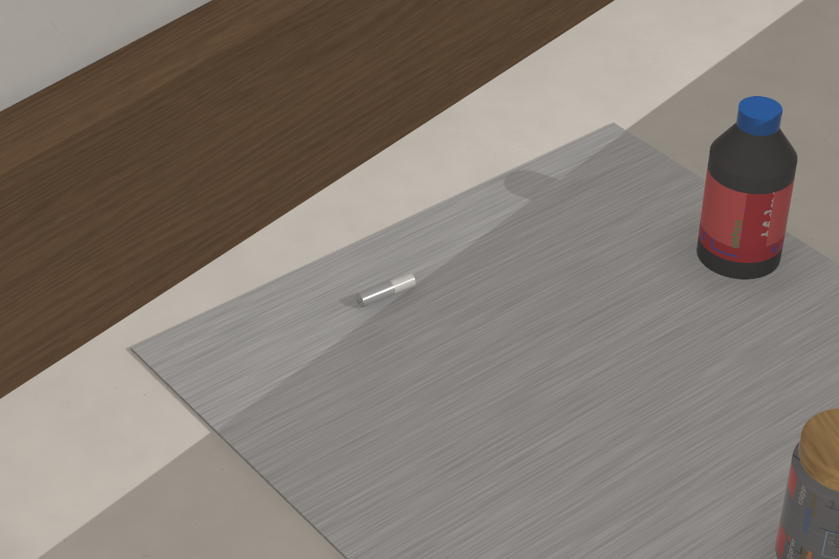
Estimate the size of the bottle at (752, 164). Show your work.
Real size: about 13.3 cm
Edge pixels: (736, 277), (762, 96)
Size in the image = sqrt((762 - 736)^2 + (277 - 96)^2) = 183 px
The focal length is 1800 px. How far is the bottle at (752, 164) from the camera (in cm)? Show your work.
Distance = focal length * real size / size in the image = 1800 * 13.3 / 183 = 130.8 cm
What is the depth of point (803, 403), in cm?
118.3
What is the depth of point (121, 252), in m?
2.516
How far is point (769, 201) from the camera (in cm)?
124.5
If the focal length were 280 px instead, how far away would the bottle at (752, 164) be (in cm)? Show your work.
Distance = focal length * real size / size in the image = 280 * 13.3 / 183 = 20.3 cm
